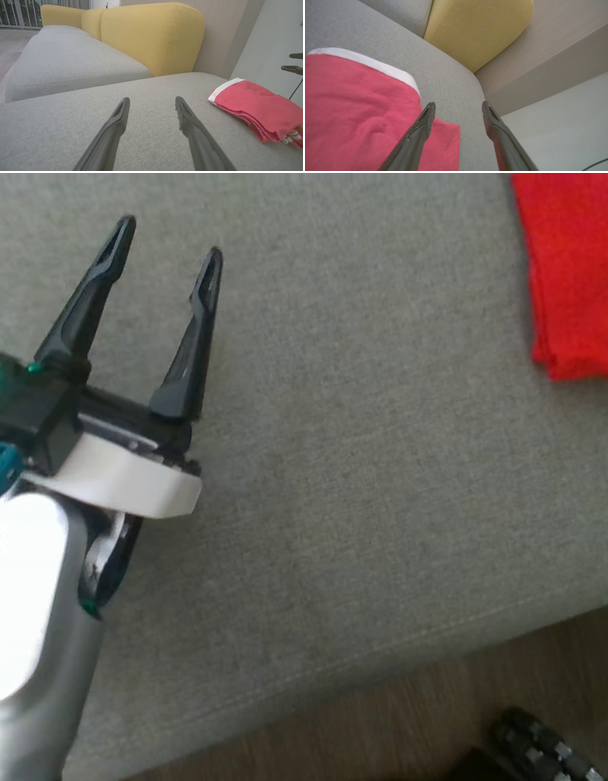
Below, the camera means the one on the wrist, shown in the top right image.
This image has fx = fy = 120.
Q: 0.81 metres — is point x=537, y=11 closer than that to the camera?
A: Yes.
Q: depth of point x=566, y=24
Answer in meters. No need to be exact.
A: Around 0.38 metres.
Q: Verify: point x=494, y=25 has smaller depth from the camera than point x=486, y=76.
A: Yes.
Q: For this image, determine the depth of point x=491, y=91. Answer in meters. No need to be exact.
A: 0.53 metres from the camera.
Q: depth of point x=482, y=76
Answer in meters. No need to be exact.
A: That's 0.62 metres.
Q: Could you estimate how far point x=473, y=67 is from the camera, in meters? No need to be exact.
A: That's 0.57 metres.
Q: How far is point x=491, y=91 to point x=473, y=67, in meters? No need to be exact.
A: That's roughly 0.15 metres.
